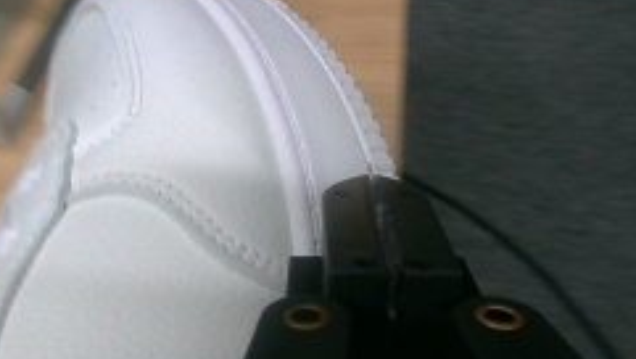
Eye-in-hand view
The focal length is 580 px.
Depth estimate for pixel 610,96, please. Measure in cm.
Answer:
102.1 cm.
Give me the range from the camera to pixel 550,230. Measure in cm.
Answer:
88.4 cm.
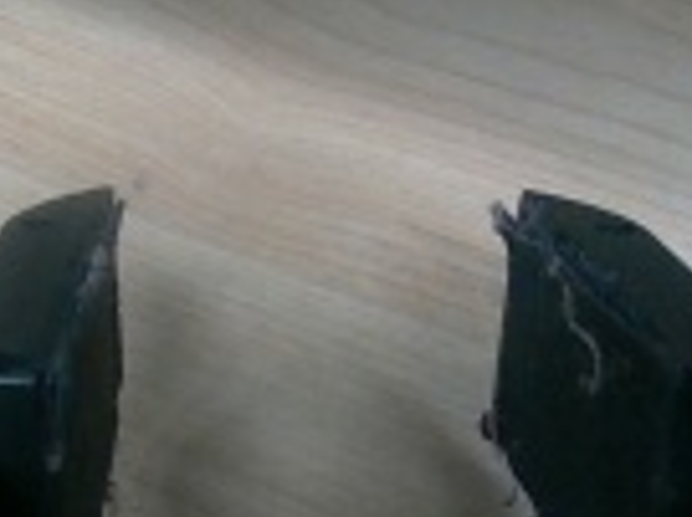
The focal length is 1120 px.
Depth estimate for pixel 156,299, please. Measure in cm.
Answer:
12.6 cm.
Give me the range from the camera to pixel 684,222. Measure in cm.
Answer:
13.6 cm.
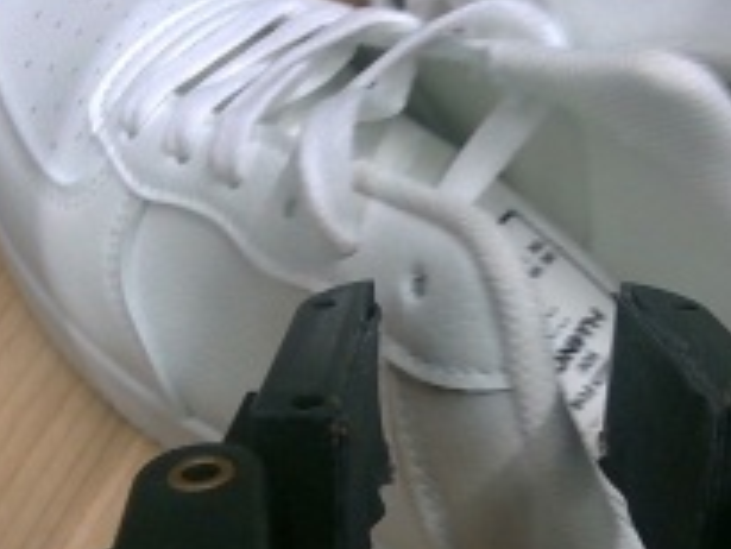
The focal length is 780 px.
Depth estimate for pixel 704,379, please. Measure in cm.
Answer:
7.7 cm.
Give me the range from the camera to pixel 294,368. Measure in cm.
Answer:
8.5 cm.
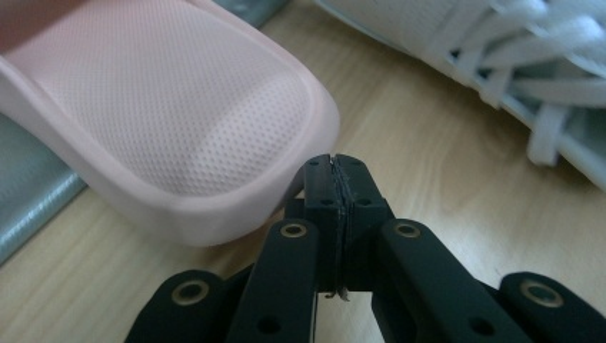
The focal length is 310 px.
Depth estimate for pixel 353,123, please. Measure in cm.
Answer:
15.9 cm.
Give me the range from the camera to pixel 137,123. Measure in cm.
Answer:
11.7 cm.
